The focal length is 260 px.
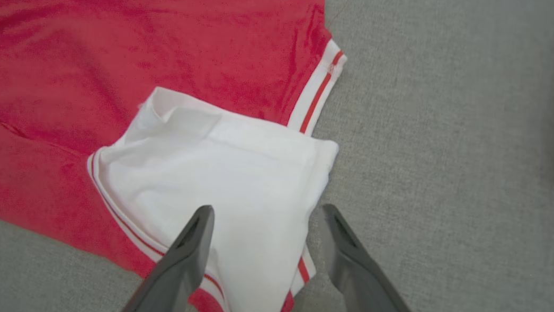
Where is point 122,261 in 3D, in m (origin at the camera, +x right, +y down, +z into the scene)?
(-0.094, 0.064, 0.151)

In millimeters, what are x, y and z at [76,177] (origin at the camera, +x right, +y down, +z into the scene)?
(-129, 14, 160)

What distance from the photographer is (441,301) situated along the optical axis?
0.456ft

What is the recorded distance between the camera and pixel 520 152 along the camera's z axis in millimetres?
169

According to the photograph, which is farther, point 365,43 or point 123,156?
point 365,43

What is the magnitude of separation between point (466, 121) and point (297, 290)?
0.152 meters

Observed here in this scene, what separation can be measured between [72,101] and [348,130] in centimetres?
19.5

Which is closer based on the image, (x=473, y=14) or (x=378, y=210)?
(x=378, y=210)

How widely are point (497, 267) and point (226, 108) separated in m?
0.184

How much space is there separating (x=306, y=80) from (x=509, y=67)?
0.149 meters

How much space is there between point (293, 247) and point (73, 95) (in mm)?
187

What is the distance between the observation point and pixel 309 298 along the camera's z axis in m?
0.141

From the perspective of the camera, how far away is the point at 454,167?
6.50 inches

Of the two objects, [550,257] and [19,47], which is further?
[19,47]

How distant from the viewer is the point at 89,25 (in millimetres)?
200

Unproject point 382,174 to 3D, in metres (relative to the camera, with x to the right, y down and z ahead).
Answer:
(0.065, 0.011, 0.163)

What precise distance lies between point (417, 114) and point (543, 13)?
6.32 inches

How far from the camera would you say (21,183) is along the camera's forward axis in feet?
0.531

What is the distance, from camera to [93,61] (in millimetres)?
187

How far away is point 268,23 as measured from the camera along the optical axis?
19.6 cm

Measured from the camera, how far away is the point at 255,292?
0.127m
